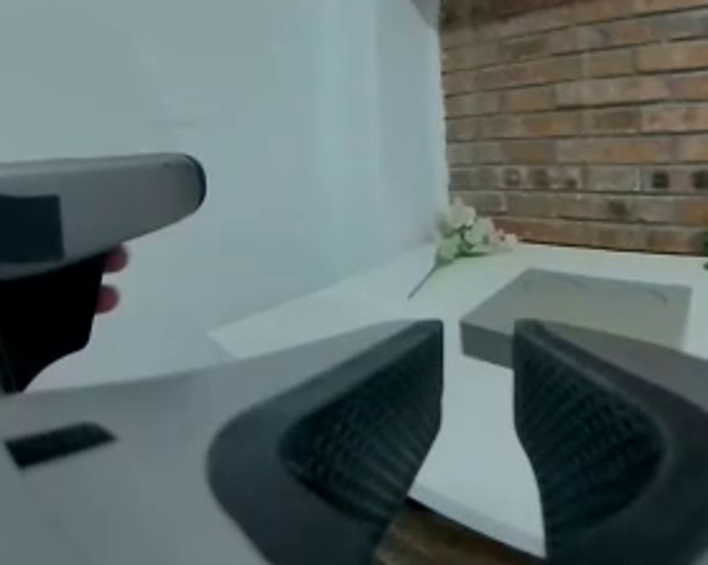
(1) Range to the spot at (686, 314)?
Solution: roughly 0.337m
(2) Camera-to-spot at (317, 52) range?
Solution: roughly 0.793m
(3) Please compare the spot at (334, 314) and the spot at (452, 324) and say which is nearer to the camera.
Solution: the spot at (452, 324)
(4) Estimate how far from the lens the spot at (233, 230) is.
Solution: roughly 0.793m
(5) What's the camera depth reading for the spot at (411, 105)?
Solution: roughly 0.811m
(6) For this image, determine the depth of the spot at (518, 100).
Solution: roughly 0.706m
